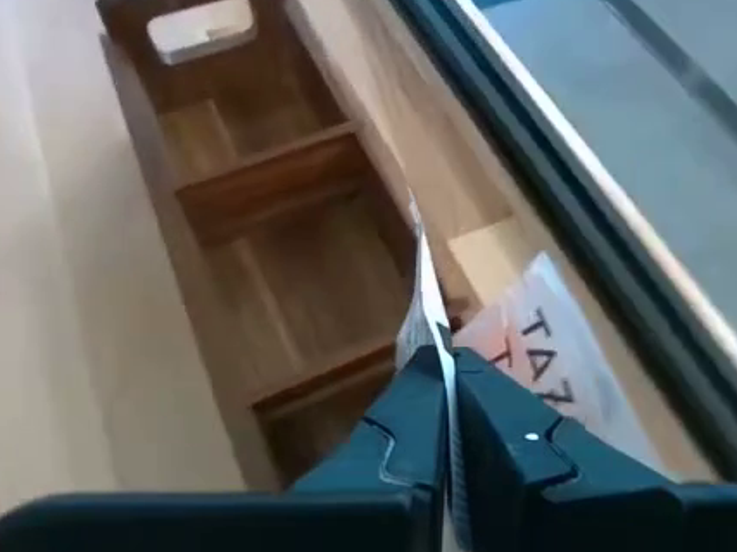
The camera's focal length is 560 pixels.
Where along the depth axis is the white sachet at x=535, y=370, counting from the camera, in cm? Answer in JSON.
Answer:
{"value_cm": 12.3}
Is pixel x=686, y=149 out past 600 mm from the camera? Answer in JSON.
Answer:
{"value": true}
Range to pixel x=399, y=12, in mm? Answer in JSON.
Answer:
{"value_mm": 298}
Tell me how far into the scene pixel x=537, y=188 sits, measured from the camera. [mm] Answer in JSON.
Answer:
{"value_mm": 237}
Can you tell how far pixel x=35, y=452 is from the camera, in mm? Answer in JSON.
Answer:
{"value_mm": 193}
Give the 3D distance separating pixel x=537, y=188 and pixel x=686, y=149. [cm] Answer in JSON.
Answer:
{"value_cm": 134.9}
